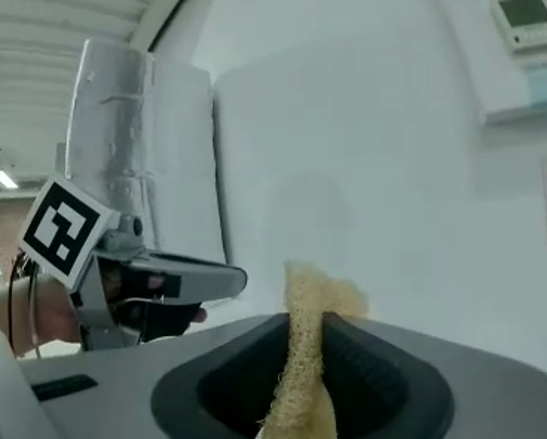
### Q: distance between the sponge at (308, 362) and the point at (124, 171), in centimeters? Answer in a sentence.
The distance from the sponge at (308, 362) to the point at (124, 171) is 50.1 centimeters.

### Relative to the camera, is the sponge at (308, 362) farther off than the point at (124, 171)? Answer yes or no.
No.

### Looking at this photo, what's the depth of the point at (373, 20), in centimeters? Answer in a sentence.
The point at (373, 20) lies at roughly 29.3 centimeters from the camera.

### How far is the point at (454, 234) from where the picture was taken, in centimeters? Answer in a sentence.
The estimated depth of the point at (454, 234) from the camera is 26.2 centimeters.

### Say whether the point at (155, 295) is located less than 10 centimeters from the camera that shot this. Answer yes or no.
No.

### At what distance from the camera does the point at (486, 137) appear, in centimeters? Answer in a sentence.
Measured from the camera, the point at (486, 137) is 21.4 centimeters away.

